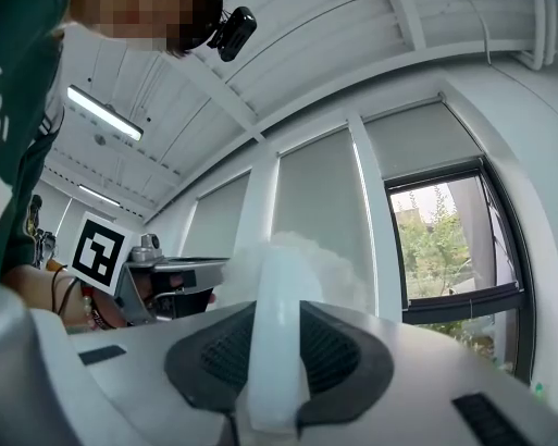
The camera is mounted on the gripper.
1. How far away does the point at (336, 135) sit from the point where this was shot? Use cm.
Roughly 126.2 cm from the viewpoint.
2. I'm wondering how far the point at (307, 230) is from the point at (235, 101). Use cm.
About 136.4 cm apart.
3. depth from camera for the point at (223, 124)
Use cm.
Depth: 165.4 cm.
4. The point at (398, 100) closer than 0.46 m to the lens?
nope
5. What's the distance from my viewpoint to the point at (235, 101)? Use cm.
The depth is 132.9 cm.
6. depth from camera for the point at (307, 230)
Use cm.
It's roughly 110.9 cm from the lens.
